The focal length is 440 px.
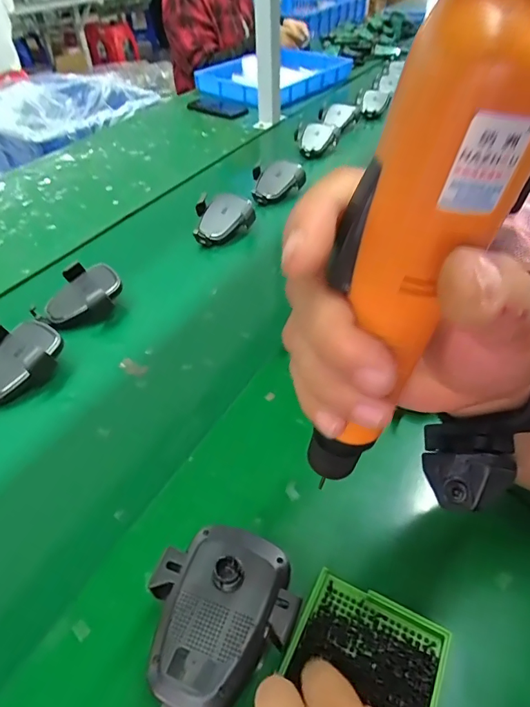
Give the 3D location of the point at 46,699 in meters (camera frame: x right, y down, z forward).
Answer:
(-0.144, 0.229, 0.290)

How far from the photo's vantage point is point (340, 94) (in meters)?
1.149

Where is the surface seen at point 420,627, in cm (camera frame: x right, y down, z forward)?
(10.4, 18.4, 29.3)

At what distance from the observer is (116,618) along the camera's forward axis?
0.321 metres

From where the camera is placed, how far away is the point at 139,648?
0.307 metres

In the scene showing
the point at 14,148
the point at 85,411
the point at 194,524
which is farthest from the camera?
the point at 14,148

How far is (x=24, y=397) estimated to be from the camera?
47.9cm

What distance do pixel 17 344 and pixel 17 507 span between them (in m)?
0.188

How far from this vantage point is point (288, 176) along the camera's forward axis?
2.565ft

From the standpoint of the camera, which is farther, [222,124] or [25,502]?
[222,124]

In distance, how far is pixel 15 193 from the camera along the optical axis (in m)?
0.809

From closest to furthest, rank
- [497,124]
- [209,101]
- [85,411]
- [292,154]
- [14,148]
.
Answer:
[497,124] < [85,411] < [292,154] < [14,148] < [209,101]

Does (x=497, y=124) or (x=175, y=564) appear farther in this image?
(x=175, y=564)

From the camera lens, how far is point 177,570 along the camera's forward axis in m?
0.286

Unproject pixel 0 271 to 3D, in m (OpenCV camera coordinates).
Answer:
(-0.389, -0.121, 0.645)

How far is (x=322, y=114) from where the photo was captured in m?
0.989

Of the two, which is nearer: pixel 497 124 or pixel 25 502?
pixel 497 124

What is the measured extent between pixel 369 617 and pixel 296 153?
85.3 centimetres

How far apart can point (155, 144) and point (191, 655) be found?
96.7 centimetres

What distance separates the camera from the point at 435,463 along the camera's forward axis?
0.224 m

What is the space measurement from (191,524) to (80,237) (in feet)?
1.726

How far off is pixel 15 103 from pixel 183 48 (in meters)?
0.518

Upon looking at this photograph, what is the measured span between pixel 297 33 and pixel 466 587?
4.546 ft
